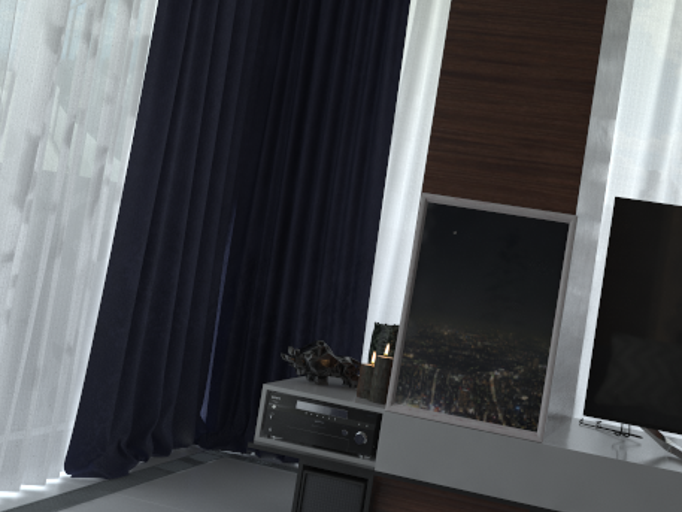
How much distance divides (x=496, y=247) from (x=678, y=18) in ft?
6.05

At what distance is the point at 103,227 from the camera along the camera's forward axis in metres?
4.82

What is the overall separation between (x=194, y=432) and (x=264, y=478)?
481mm

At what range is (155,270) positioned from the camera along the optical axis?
17.2 feet

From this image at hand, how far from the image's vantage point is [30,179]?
162 inches

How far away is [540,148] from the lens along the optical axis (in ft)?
13.6

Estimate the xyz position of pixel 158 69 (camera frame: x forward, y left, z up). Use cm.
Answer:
(497, 69, 71)

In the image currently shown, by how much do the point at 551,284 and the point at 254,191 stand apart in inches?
82.4

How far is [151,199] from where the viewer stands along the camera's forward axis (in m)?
5.00

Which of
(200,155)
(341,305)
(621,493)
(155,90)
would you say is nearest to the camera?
(621,493)

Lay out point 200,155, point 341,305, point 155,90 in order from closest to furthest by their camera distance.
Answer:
1. point 155,90
2. point 200,155
3. point 341,305

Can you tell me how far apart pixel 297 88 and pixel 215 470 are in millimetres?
1694

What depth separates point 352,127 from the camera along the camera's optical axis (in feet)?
19.1

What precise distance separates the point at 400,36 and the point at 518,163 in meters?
1.76

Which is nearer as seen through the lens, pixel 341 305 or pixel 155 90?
pixel 155 90

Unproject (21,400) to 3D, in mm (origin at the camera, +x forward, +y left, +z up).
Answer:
(4430, 1067, -481)

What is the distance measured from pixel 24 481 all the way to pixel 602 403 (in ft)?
6.43

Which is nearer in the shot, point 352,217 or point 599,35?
point 599,35

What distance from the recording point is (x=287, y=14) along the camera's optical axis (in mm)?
5868

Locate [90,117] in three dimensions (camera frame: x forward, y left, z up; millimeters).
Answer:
(4563, 877, 485)

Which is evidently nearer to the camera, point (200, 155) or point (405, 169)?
point (200, 155)

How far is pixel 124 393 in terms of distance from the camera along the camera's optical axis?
17.0ft

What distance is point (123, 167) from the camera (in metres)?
4.82
